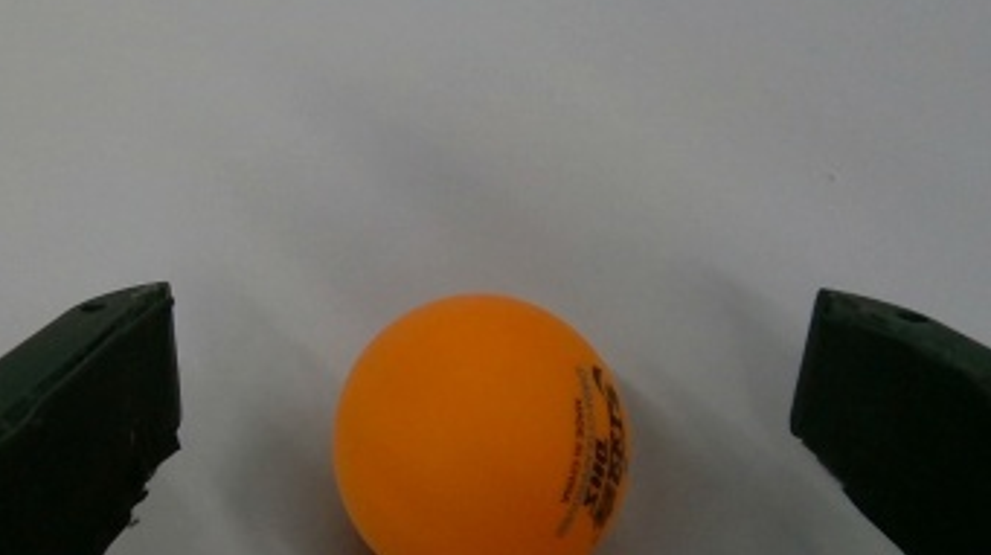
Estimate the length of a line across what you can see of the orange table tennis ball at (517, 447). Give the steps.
Real size ≈ 3.7 cm
Edges: (335, 447), (626, 447)
Size in pixels = 626 − 335 = 291 px
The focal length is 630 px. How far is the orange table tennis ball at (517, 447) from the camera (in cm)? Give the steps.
Depth = focal length × real size / size in pixels = 630 × 3.7 / 291 = 8.0 cm
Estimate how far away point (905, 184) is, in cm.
12.8
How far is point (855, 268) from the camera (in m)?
0.119
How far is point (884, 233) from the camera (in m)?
0.123
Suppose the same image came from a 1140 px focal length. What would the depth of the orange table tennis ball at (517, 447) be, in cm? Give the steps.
Depth = focal length × real size / size in pixels = 1140 × 3.7 / 291 = 14.5 cm
